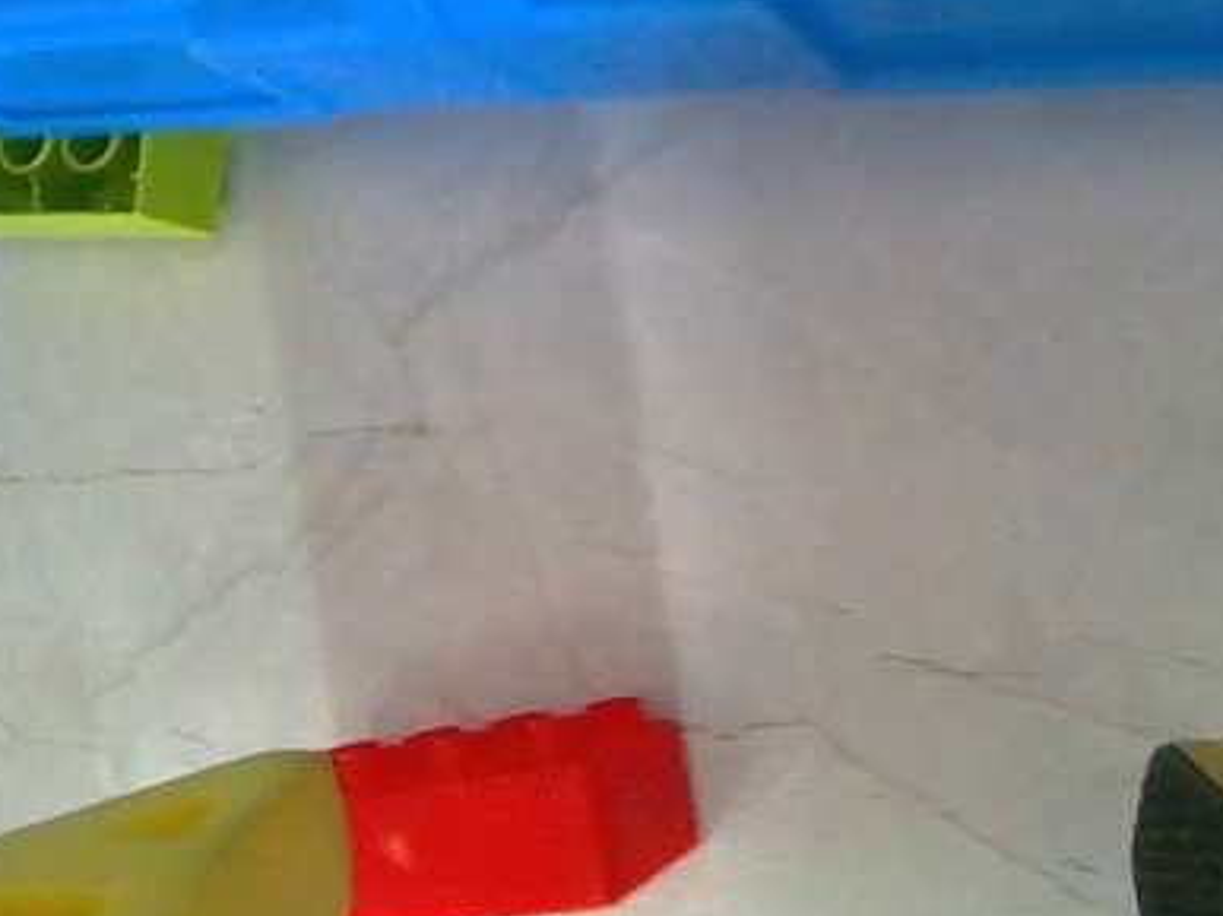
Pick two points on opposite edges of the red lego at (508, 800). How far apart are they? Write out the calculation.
Real size ≈ 2.6 cm
Edge pixels: (496, 725), (528, 915)
Size in pixels = sqrt((528 - 496)^2 + (915 - 725)^2) = 193 px
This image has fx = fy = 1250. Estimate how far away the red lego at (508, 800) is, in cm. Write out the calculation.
Depth = focal length * real size / size in pixels = 1250 * 2.6 / 193 = 16.8 cm
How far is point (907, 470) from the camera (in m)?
0.185
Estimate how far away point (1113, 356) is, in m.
0.177
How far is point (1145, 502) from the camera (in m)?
0.173
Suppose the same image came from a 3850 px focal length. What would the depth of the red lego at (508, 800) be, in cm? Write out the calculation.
Depth = focal length * real size / size in pixels = 3850 * 2.6 / 193 = 51.9 cm
